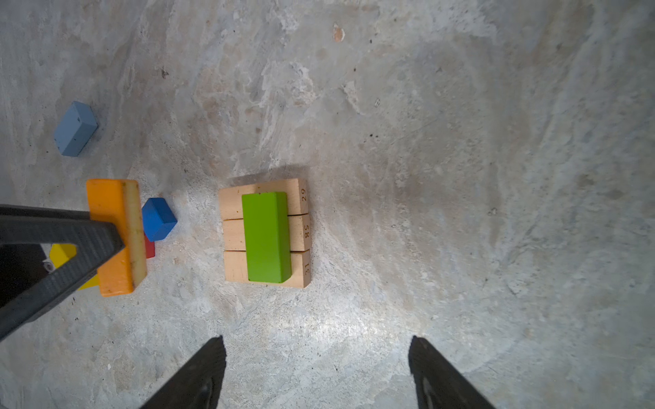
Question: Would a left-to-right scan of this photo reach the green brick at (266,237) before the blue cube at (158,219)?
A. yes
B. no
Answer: B

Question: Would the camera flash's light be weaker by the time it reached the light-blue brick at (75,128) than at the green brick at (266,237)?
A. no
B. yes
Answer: B

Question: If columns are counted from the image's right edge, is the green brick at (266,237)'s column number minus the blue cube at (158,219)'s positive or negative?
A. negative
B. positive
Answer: A

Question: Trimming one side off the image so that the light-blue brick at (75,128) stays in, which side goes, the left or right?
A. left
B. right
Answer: B

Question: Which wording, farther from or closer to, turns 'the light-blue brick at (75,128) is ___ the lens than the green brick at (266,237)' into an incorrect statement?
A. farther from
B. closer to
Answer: B

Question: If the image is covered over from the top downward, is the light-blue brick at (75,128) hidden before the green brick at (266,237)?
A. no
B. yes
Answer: B

